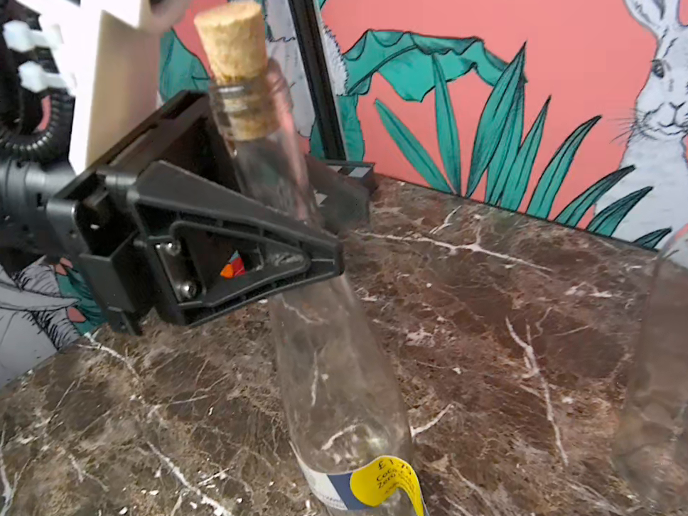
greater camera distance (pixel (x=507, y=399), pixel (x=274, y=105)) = pixel (x=507, y=399)
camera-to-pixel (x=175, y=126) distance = 21 centimetres
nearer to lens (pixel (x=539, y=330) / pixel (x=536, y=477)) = pixel (x=536, y=477)
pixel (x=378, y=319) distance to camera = 55 centimetres
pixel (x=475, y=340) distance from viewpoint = 49 centimetres
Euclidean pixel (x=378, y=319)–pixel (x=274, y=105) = 39 centimetres
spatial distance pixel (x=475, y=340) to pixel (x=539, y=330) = 6 centimetres
